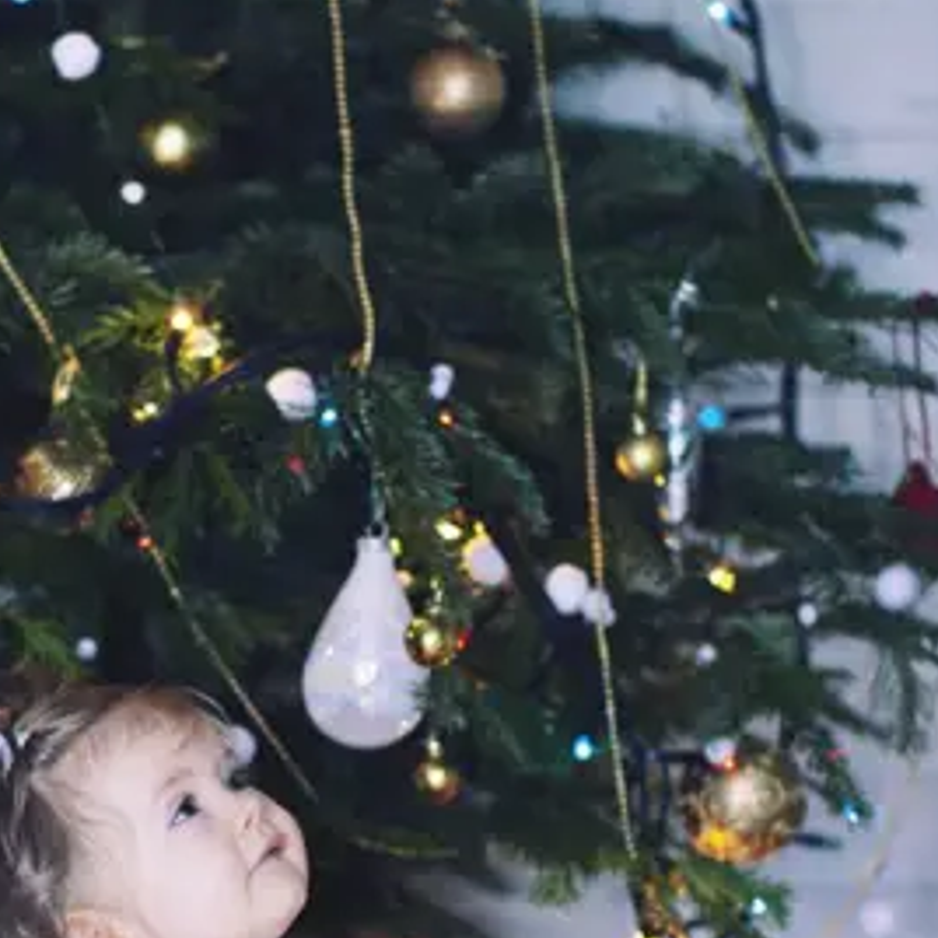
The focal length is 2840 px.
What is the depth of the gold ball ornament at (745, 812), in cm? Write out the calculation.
Endpoints: (685, 811), (806, 811)
Real span ≈ 12.1 cm
Span in pixels = 806 − 685 = 121 px
Depth = focal length × real span / span in pixels = 2840 × 12.1 / 121 = 284.0 cm
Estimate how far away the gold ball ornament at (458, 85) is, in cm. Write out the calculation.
Endpoints: (409, 85), (506, 85)
Real span ≈ 9.6 cm
Span in pixels = 506 − 409 = 97 px
Depth = focal length × real span / span in pixels = 2840 × 9.6 / 97 = 281.1 cm
